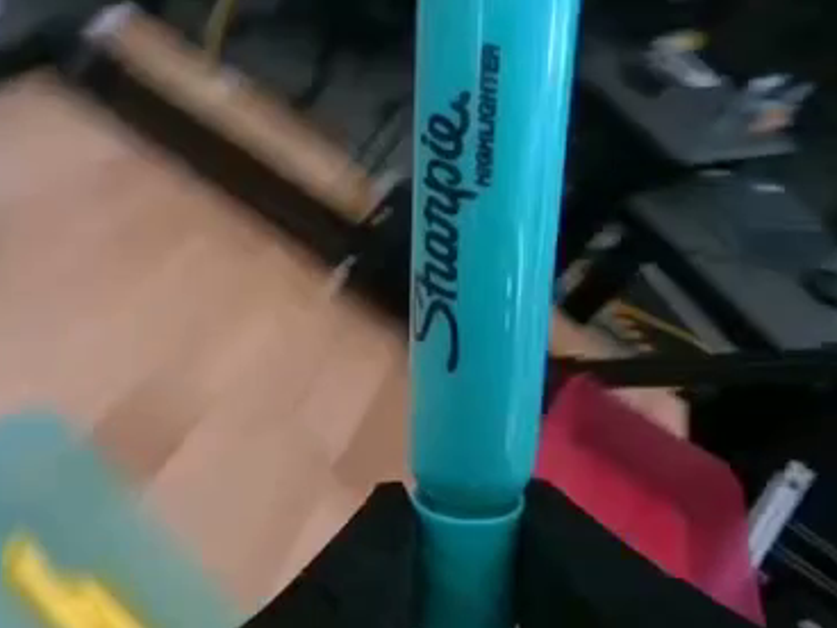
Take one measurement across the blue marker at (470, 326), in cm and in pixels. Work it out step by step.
True size ≈ 1.6 cm
Edge pixels: (413, 324), (547, 330)
Size in pixels = √((547 - 413)² + (330 - 324)²) = 134 px
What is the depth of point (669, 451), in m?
0.670
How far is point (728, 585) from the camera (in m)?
0.606
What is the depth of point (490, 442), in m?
0.089
